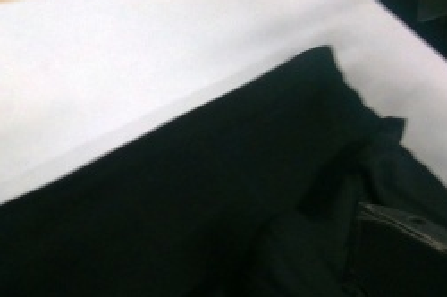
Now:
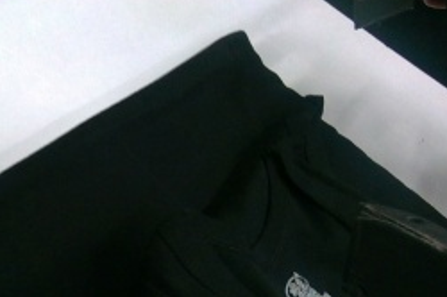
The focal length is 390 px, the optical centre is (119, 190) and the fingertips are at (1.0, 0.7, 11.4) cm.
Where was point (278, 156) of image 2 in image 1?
[366, 172]
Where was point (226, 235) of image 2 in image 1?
[327, 240]
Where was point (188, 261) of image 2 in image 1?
[294, 259]
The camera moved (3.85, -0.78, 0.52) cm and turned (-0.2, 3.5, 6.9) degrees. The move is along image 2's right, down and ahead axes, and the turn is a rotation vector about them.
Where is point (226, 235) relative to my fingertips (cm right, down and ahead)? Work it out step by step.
In image 1: (327, 240)
Lens distortion: small
Corrected for the turn = (327, 240) rotated by (0.2, -3.5, -6.9) degrees = (302, 214)
Disparity in x = 302 - 226 = 76 px
Pixels from centre = 302 - 119 = 183 px
Depth = (focal length * move right - pixels from centre * move ahead) / disparity = (390 * 3.85 - 183 * 0.52) / 76 = (1501.5 - 95.16) / 76 = 1406.34 / 76 = 18.5 cm
Right of the camera = (x - centre x) * depth / focal length = (226 - 119) * 18.5 / 390 = 5.1 cm
Down from the camera = (y - centre y) * depth / focal length = (235 - 190) * 18.5 / 390 = 2.1 cm
From the fingertips = (right, down, depth) - fingertips = (5.1, 2.1, 18.5) - (1.0, 0.7, 11.4) = (4.1, 1.4, 7.1) cm
Would the fingertips close on that exact spot? no
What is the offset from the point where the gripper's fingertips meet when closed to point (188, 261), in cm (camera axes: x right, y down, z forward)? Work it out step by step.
In image 1: (294, 259)
Lens distortion: small
Corrected for the turn = (294, 259) rotated by (0.2, -3.5, -6.9) degrees = (273, 236)
Disparity in x = 273 - 188 = 85 px
Pixels from centre = 273 - 119 = 154 px
Depth = (focal length * move right - pixels from centre * move ahead) / disparity = (390 * 3.85 - 154 * 0.52) / 85 = (1501.5 - 80.08) / 85 = 1421.42 / 85 = 16.7 cm
Right of the camera = (x - centre x) * depth / focal length = (188 - 119) * 16.7 / 390 = 3.0 cm
Down from the camera = (y - centre y) * depth / focal length = (261 - 190) * 16.7 / 390 = 3.0 cm
From the fingertips = (right, down, depth) - fingertips = (3.0, 3.0, 16.7) - (1.0, 0.7, 11.4) = (2.0, 2.3, 5.3) cm
Would the fingertips close on that exact spot? no
